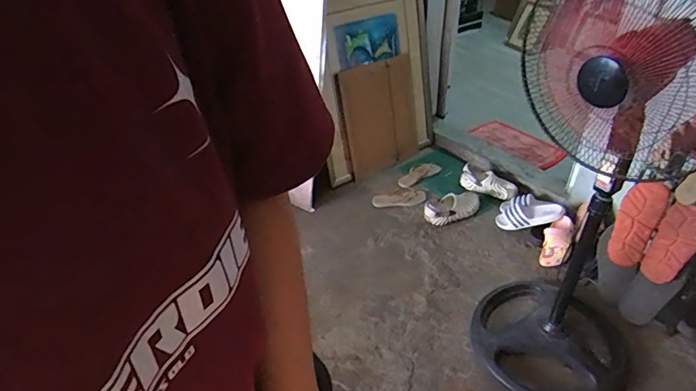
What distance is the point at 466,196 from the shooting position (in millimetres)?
2028

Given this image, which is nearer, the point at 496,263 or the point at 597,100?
the point at 597,100

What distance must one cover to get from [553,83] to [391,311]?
36.35 inches

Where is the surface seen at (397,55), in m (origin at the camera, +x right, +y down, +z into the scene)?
(0.226, -0.626, 2.100)

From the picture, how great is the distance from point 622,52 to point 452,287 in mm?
1008

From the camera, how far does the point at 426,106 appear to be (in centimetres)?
238.8

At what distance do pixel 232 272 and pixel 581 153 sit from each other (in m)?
0.940

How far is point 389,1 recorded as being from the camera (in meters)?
2.054

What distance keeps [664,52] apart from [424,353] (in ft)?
3.416

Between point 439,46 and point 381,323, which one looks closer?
point 381,323

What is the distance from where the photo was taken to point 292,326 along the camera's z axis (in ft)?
1.248

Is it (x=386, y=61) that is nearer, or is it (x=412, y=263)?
(x=412, y=263)

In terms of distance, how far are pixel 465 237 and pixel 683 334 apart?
794 millimetres

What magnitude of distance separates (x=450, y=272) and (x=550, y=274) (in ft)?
1.186

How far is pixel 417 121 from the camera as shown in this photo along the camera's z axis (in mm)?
2334

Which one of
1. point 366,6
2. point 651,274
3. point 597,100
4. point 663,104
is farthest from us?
point 366,6

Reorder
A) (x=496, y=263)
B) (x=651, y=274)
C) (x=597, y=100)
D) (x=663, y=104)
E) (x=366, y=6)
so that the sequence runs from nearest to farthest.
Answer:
(x=597, y=100), (x=663, y=104), (x=651, y=274), (x=496, y=263), (x=366, y=6)

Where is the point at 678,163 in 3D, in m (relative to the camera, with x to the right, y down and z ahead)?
(0.969, -0.094, 1.328)

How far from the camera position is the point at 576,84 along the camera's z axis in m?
0.903

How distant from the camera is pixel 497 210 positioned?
2000 millimetres

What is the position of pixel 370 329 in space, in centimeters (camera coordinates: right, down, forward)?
(7.8, 44.4, 154.2)

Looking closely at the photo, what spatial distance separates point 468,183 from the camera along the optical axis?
6.896 ft

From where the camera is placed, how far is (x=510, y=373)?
4.492 ft
